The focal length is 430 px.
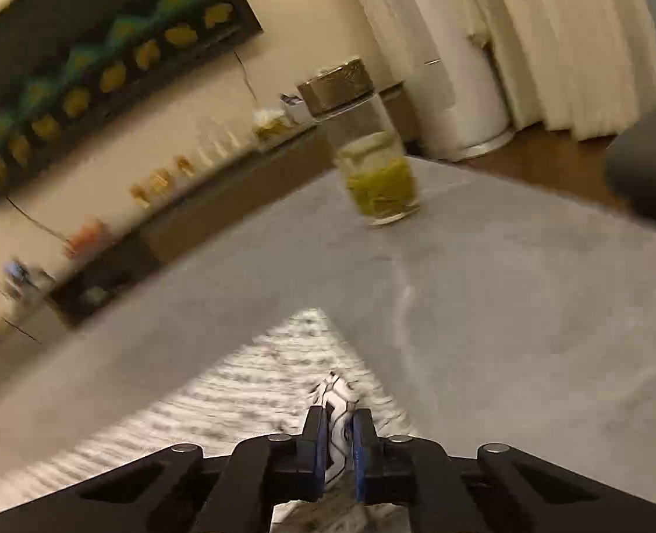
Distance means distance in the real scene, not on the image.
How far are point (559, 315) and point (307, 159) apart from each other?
144.3cm

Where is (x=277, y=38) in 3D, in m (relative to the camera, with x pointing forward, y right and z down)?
(1.705, -0.224, -1.003)

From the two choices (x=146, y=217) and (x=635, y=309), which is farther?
(x=146, y=217)

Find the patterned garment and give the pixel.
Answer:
[340,409]

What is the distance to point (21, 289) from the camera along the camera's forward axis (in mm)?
1524

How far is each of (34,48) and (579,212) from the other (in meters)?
1.940

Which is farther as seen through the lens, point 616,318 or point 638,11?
point 638,11

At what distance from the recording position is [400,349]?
27.9 centimetres

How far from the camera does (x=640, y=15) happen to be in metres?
0.929

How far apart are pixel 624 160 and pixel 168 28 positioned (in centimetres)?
165.1

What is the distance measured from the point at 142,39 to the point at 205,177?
0.667 meters

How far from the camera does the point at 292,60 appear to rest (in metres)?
1.762

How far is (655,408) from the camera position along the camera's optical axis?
0.504 feet

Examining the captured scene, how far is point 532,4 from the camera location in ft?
4.141

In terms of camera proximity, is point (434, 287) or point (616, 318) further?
point (434, 287)

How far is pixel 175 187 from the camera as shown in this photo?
1.671m

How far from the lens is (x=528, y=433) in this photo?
183 mm

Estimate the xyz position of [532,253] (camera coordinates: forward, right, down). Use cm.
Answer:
(29.1, 14.7, -1.2)

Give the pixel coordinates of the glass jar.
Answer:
(375, 159)
